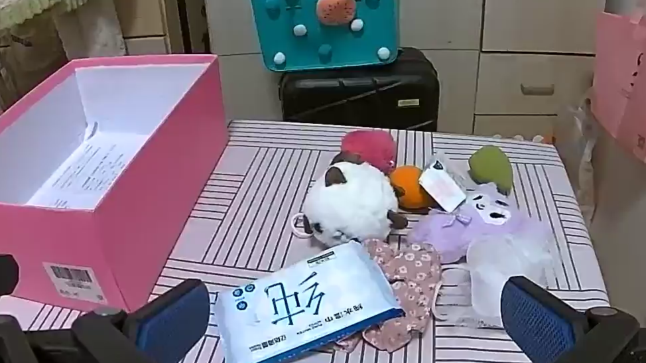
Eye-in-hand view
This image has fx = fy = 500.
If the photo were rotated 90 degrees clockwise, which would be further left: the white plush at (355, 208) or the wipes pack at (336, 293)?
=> the wipes pack
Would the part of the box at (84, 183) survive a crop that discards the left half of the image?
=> no
